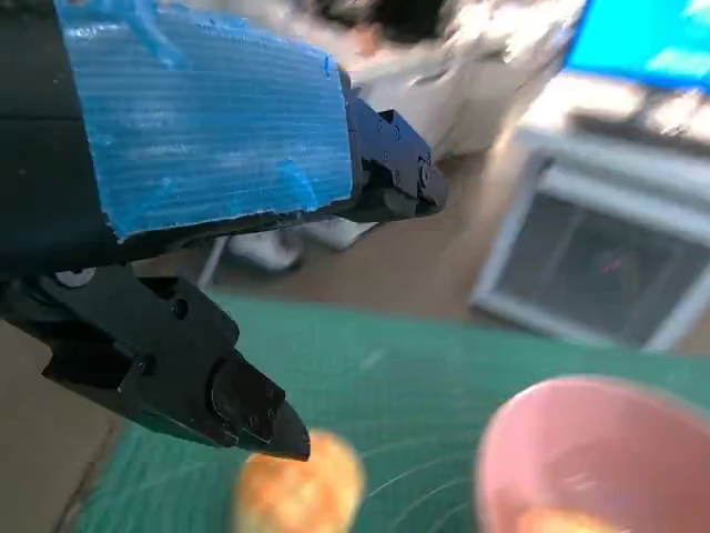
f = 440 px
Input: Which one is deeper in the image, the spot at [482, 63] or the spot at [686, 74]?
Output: The spot at [482, 63]
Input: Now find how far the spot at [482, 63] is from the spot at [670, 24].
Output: Roughly 0.816 m
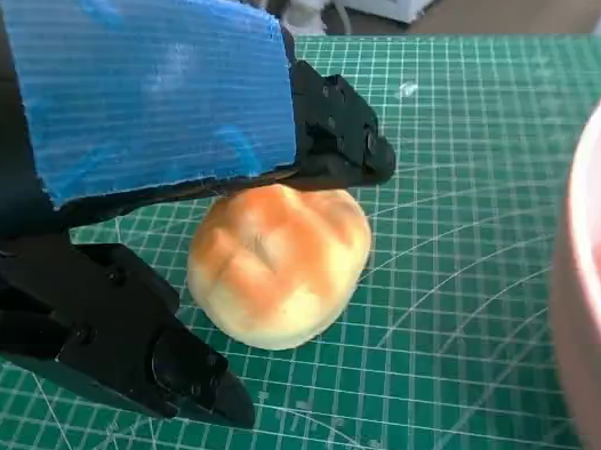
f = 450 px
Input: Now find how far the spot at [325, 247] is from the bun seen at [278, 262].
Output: Roughly 0.018 m
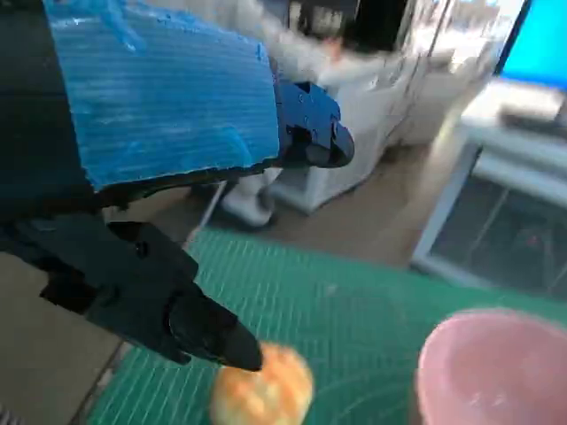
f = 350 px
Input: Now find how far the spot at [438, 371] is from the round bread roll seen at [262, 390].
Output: Roughly 0.138 m
